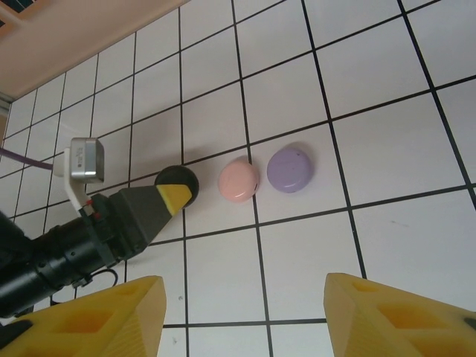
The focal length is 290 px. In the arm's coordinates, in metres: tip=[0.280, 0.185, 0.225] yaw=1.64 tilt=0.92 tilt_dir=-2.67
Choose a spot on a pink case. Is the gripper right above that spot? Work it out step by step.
Pink case: at (238, 179)
Where the gripper would land: (350, 288)
Gap right in the image ≈ -0.101 m
Gap up in the image ≈ 0.119 m
Image right, in the arm's axes = (cos(yaw), sin(yaw)) = (cos(1.64), sin(1.64)) = (-0.069, 0.998)
Image up, in the arm's axes = (-sin(yaw), cos(yaw)) = (-0.998, -0.069)
Move = gap right · image right + gap up · image up = -0.101 · (-0.069, 0.998) + 0.119 · (-0.998, -0.069) = (-0.112, -0.109) m
New position = tip + move = (0.280, 0.185) + (-0.112, -0.109) = (0.168, 0.076) m
Distance to move = √((-0.112)² + (-0.109)²) = 0.156 m
Lined up (within 0.02 m)? 0.156 ≥ 0.02, so no
